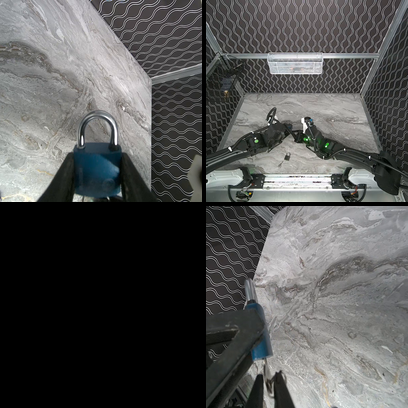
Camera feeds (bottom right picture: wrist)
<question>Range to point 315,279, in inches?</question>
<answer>14.5 in</answer>
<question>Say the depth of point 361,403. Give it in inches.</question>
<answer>9.5 in</answer>
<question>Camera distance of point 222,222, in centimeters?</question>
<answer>52.8 cm</answer>
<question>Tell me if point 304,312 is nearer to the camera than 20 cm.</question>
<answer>no</answer>
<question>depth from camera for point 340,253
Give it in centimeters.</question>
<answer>34.9 cm</answer>
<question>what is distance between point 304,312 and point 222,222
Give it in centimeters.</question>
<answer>54.2 cm</answer>
